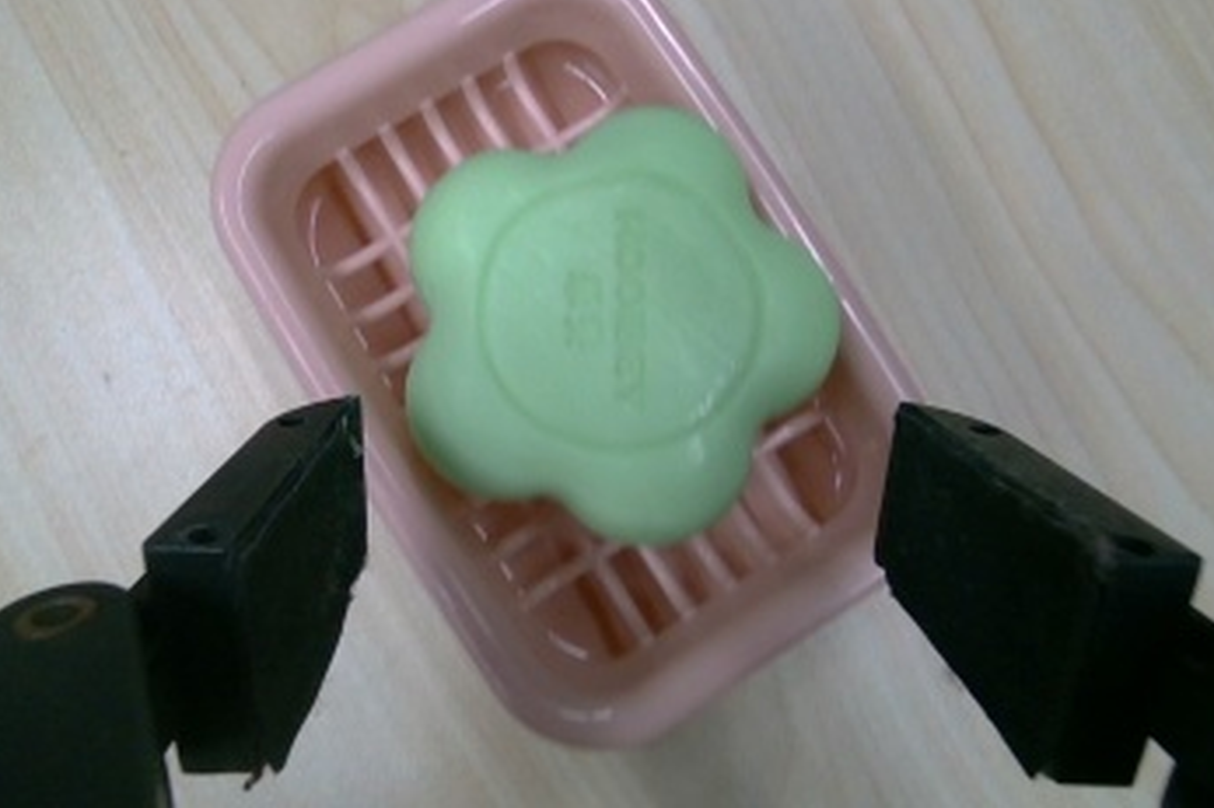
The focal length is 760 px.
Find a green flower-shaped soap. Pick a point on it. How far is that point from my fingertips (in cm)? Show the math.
Where the fingertips would meet: pixel (608, 432), depth ≈ 11.2 cm
Green flower-shaped soap: pixel (634, 313), depth ≈ 10.5 cm
Ahead = object depth - fingertip depth = 10.5 - 11.2 = -0.7 cm
Right of the fingertips ≈ 0.3 cm
Down from the fingertips ≈ -1.7 cm
Total distance = √(ahead² + right² + down²) = √((-0.7)² + 0.3² + (-1.7)²) = 1.9 cm
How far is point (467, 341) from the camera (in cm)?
10.6
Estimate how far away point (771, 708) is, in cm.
15.3
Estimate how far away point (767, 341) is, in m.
0.11
